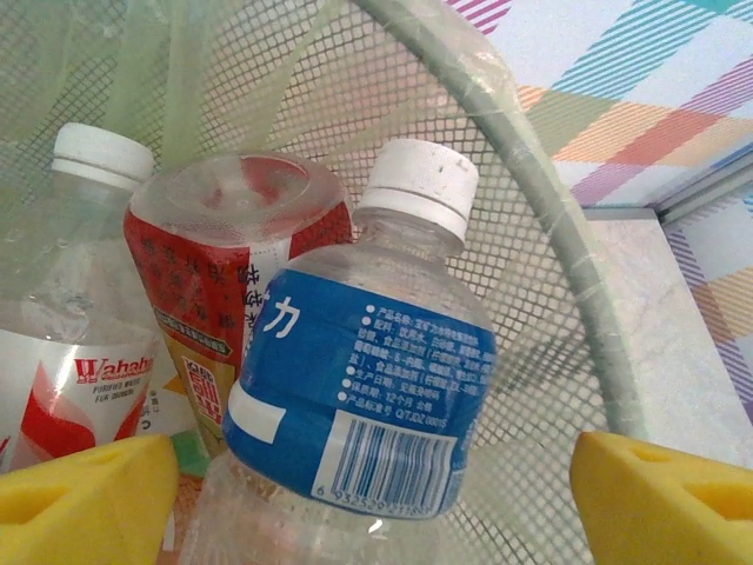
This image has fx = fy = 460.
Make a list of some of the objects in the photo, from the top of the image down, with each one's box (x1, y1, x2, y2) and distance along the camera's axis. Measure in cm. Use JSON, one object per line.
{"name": "mesh wire trash basket", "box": [0, 0, 644, 564], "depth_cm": 14.6}
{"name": "clear water bottle", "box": [0, 124, 158, 472], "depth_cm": 14.9}
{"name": "clear water bottle", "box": [181, 140, 495, 565], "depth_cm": 9.6}

